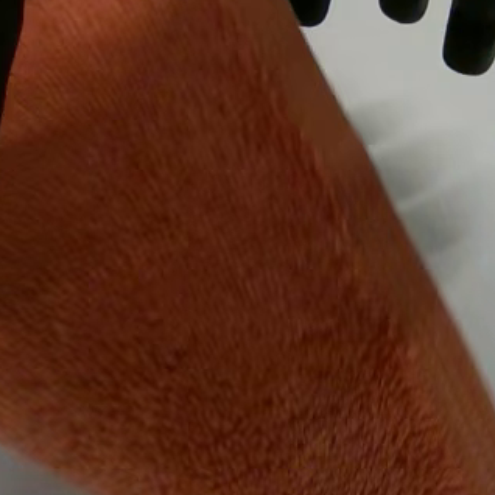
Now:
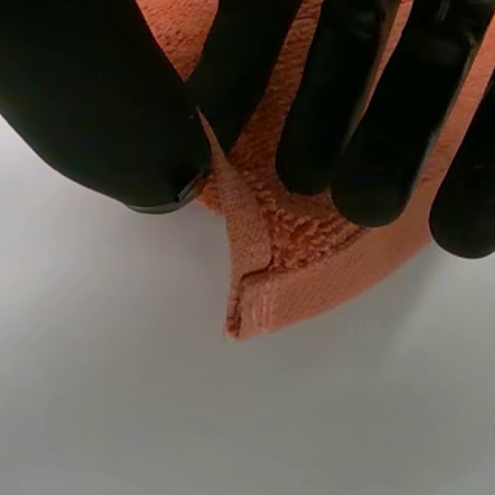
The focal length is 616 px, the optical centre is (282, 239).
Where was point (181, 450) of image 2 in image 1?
out of view
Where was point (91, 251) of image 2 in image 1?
out of view
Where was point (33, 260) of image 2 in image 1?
out of view
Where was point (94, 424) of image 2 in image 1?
out of view
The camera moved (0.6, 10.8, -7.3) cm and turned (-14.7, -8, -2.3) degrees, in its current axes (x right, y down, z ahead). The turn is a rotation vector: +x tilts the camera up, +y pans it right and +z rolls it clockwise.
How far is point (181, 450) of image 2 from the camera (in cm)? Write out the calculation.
Same point in image 1: out of view, so can't triangulate
Depth ≈ 18.5 cm
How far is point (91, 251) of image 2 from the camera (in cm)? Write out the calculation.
Same point in image 1: out of view, so can't triangulate
Depth ≈ 20.5 cm
